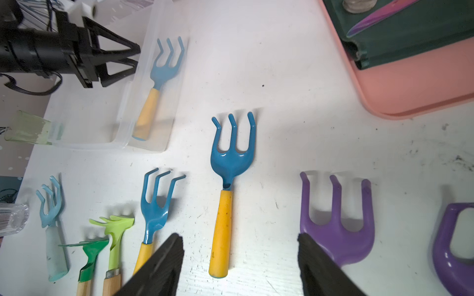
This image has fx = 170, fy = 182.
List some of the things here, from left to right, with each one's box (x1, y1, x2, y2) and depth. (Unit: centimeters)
- light blue hand rake: [36, 176, 68, 282]; 32.0 cm
- blue fork yellow handle: [132, 88, 160, 141]; 25.1 cm
- blue fork yellow handle: [133, 242, 153, 275]; 25.9 cm
- blue fork yellow handle: [209, 190, 232, 278]; 21.3 cm
- purple plastic fork: [300, 172, 375, 267]; 17.6 cm

